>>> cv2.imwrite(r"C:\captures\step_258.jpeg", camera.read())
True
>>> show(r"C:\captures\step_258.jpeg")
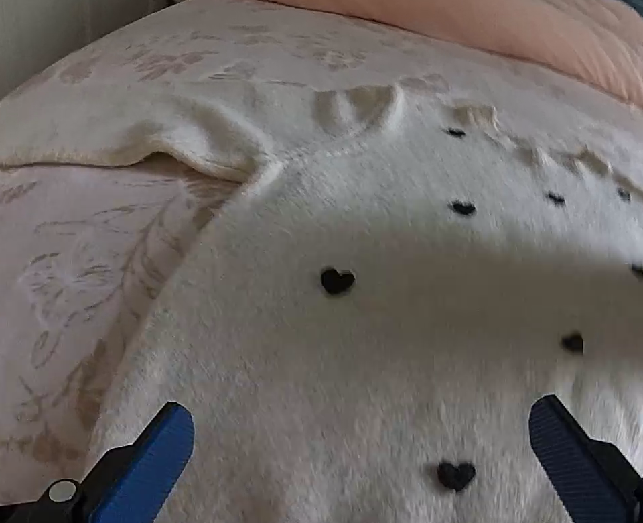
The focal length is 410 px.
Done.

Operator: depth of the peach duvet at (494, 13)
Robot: 74 cm or so.
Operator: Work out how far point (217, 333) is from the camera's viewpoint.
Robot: The depth is 21 cm.
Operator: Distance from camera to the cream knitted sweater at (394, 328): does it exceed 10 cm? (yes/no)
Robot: yes
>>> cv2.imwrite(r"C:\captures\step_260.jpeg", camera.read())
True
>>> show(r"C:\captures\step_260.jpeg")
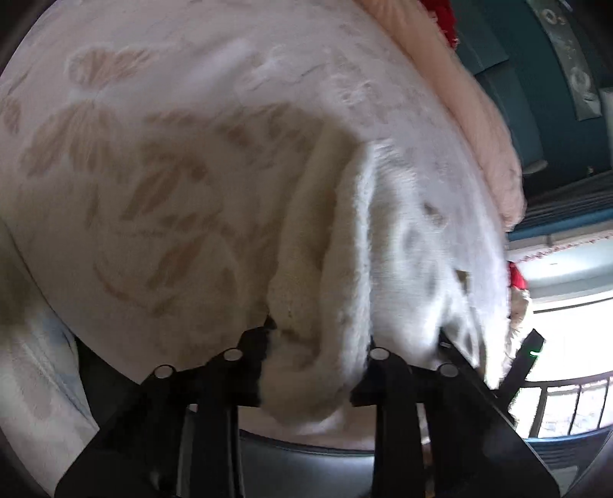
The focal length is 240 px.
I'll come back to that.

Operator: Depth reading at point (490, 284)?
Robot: Around 63 cm.
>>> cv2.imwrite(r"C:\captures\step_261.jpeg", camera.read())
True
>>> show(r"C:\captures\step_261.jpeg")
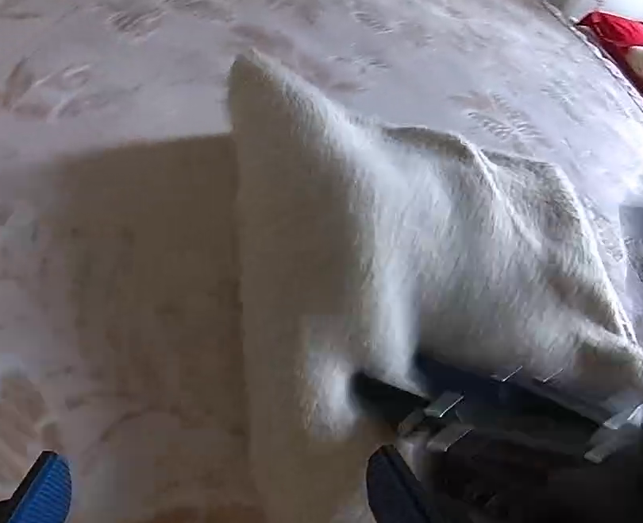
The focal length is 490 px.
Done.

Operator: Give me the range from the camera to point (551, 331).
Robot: Somewhere near 27 cm.
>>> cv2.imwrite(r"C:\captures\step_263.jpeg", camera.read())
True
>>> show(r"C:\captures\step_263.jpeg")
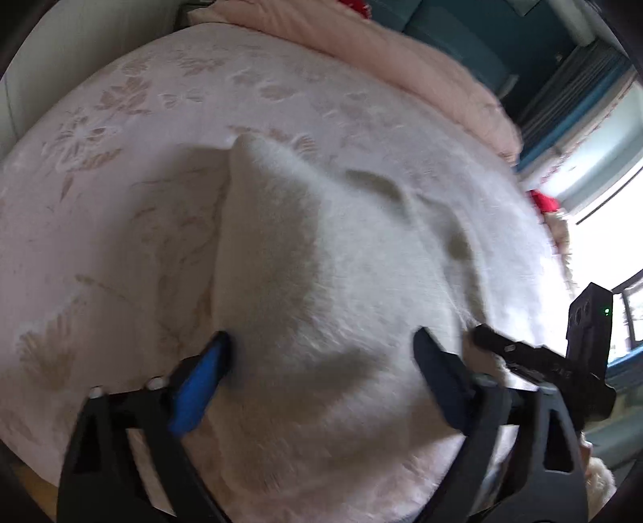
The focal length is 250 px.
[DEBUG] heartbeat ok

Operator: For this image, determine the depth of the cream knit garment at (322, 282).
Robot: Roughly 12 cm from the viewpoint.
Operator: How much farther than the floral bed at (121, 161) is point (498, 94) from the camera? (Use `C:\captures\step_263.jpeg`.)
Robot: It's 110 cm deeper.
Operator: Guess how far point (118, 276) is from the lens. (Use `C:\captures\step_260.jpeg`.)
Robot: Estimated at 9 cm.
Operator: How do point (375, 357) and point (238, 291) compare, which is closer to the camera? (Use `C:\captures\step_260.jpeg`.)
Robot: Should be point (375, 357).
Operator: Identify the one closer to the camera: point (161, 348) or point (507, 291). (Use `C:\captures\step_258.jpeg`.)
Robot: That would be point (161, 348).
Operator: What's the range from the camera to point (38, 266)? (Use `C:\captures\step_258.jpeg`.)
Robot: It's roughly 23 cm from the lens.
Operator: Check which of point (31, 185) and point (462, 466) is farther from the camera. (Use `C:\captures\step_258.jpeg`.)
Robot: Point (31, 185) sits farther back.
